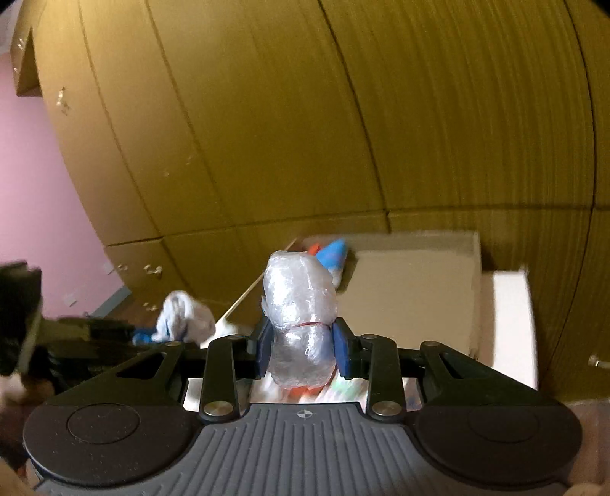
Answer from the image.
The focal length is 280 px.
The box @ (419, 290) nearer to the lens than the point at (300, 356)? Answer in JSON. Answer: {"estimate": false}
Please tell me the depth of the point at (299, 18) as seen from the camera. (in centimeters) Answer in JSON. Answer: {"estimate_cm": 30}
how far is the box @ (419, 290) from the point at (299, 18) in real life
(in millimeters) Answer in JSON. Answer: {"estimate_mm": 423}
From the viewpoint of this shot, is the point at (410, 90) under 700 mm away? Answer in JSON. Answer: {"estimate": true}
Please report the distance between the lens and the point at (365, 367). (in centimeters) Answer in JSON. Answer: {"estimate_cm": 9}
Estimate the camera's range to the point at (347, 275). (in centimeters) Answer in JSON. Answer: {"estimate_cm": 42}
